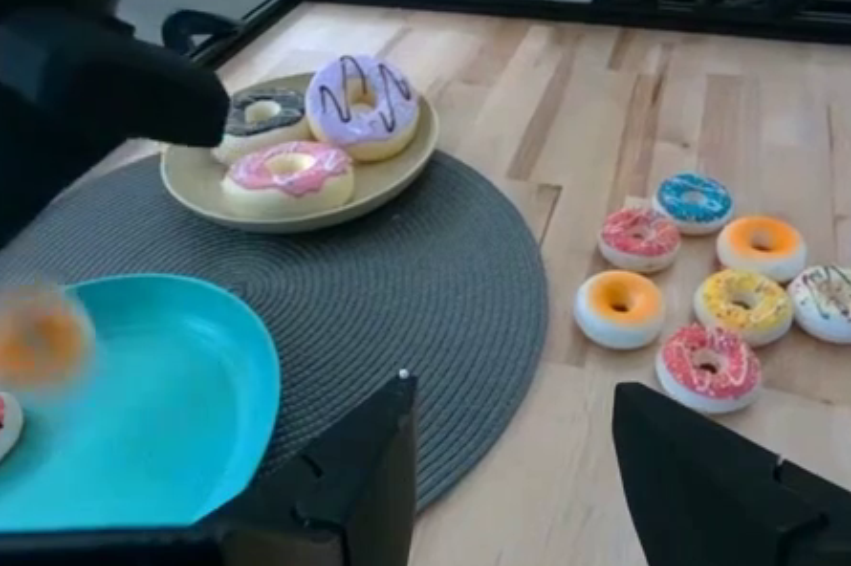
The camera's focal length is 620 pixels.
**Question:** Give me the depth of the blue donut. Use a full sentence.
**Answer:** The distance between the lens and the blue donut is 39.2 cm.

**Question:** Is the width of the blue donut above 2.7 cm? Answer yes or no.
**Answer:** yes

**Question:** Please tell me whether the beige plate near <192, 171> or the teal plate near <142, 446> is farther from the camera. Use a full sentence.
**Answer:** Between the teal plate near <142, 446> and the beige plate near <192, 171>, the one that lies farther from the camera is the beige plate.

